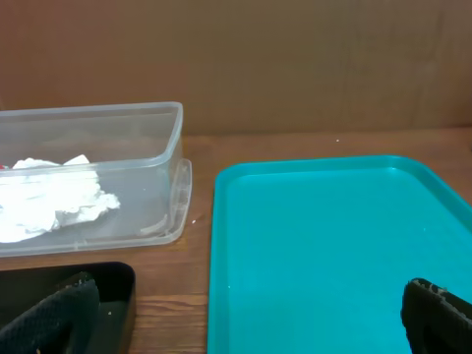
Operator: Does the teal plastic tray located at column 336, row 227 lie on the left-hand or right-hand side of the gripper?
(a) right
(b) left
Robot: (a)
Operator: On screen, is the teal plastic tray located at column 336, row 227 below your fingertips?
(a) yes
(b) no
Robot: (b)
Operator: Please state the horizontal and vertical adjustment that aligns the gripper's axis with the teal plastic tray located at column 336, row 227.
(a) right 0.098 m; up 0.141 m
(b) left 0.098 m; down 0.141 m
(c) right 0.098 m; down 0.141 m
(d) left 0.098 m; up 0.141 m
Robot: (c)
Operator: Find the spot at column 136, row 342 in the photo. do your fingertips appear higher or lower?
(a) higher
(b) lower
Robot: (a)
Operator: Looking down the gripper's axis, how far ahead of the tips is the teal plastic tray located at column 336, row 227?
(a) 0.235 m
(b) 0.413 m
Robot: (a)
